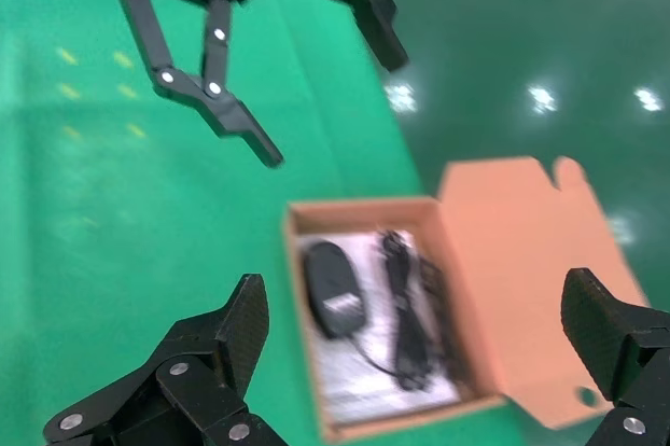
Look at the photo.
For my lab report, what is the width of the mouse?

approx. 56 mm

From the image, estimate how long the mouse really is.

approx. 109 mm

